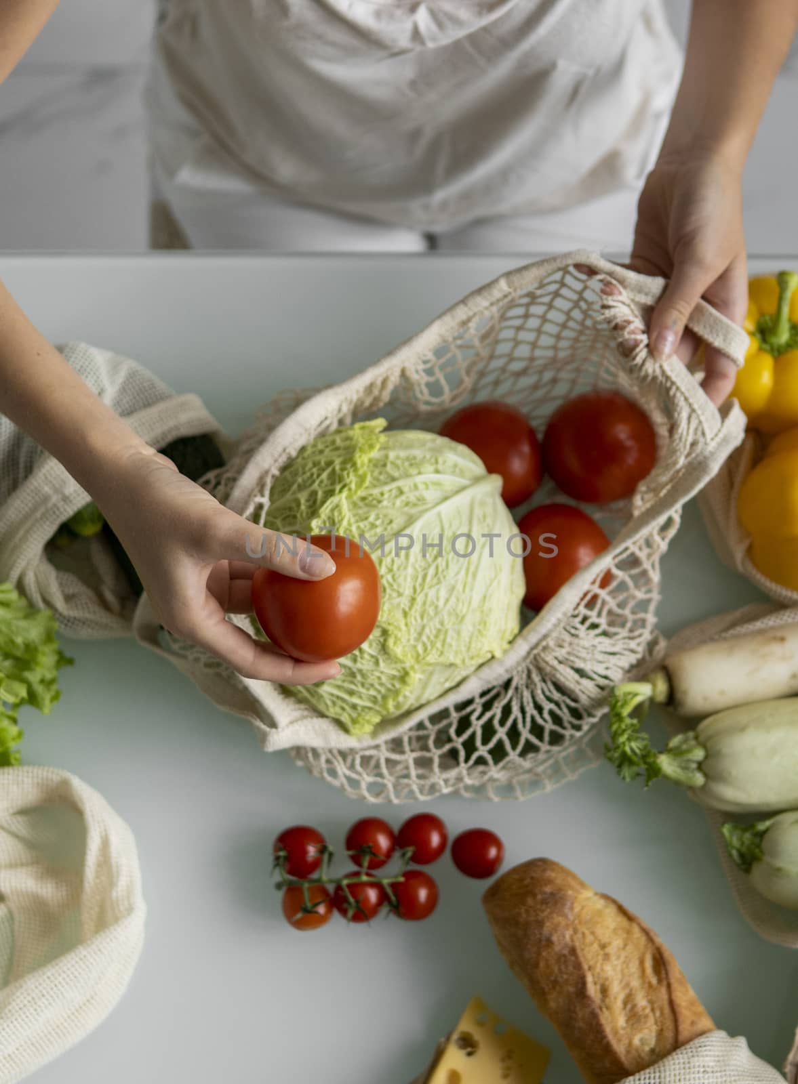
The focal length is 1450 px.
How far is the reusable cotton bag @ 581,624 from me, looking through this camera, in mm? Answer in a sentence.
In this image, the depth of the reusable cotton bag @ 581,624 is roughly 856 millimeters.
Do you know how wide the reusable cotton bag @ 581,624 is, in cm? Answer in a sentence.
The real-world width of the reusable cotton bag @ 581,624 is close to 34 centimeters.
